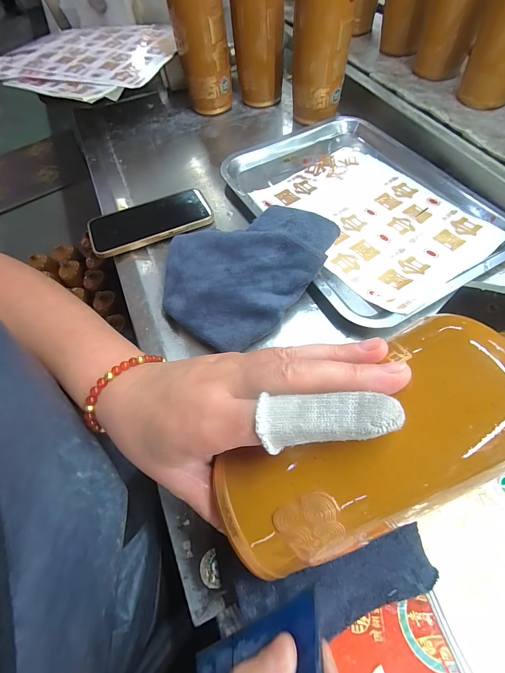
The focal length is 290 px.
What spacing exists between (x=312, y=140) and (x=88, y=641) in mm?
605

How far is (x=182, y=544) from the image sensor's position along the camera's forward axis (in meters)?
0.21

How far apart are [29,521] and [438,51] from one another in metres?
0.80

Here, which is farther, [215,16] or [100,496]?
[215,16]

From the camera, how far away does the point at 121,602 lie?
21.1 centimetres

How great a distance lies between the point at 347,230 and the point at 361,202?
0.06 metres

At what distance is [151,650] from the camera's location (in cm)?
25.2

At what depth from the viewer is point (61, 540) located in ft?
0.48

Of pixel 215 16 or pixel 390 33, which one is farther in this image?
pixel 390 33

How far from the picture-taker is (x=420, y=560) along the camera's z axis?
18.2 cm

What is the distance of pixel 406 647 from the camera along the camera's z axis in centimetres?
18.1

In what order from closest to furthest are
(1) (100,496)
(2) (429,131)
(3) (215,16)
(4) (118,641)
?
(1) (100,496) → (4) (118,641) → (2) (429,131) → (3) (215,16)

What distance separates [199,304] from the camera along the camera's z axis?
300mm

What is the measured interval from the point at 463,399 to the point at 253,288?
20.9 cm

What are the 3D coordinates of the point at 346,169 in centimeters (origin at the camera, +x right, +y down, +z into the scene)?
(14.7, -25.9, 43.5)

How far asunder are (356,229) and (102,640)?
16.86 inches

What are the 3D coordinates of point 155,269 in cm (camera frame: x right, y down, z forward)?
(-12.1, -8.6, 37.1)

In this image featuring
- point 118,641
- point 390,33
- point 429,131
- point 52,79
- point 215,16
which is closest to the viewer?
point 118,641

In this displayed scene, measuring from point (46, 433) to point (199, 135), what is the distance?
1.796 feet

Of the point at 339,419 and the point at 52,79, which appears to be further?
the point at 52,79

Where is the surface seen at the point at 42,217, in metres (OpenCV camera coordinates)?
(-1.221, -0.699, 1.745)

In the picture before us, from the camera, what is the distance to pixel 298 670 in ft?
0.43

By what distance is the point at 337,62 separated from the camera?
42.5 centimetres
